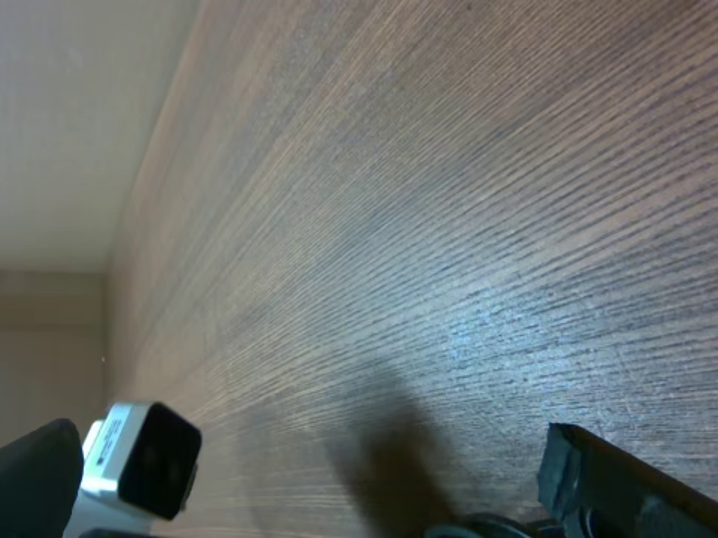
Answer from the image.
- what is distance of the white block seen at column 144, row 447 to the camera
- Roughly 20cm.
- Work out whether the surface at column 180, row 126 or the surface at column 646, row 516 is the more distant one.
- The surface at column 180, row 126 is the farther one.
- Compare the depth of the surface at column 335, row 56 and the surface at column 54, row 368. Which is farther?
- The more distant is the surface at column 54, row 368.
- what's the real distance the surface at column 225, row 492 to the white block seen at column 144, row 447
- I'd say 19cm.
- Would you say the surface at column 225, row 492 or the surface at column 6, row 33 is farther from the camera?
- My answer is the surface at column 6, row 33.
